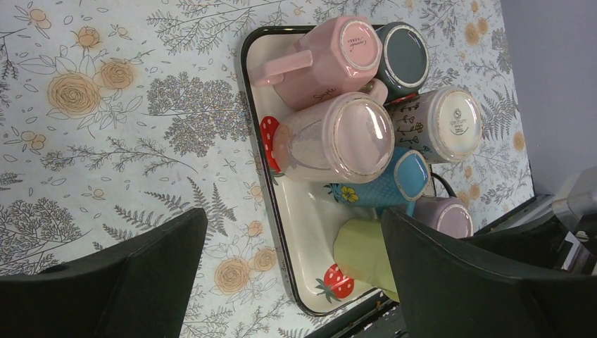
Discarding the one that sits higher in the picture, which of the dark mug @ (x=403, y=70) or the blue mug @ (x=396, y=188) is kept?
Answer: The blue mug.
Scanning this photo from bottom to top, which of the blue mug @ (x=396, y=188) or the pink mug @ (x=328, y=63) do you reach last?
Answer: The pink mug.
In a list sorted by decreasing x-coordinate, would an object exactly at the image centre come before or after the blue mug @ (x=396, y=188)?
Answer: After.
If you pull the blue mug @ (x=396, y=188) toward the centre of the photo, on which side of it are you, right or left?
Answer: Left.
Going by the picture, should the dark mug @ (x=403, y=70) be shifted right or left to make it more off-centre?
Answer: Right.
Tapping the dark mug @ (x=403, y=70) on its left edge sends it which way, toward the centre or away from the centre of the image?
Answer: Away from the centre.
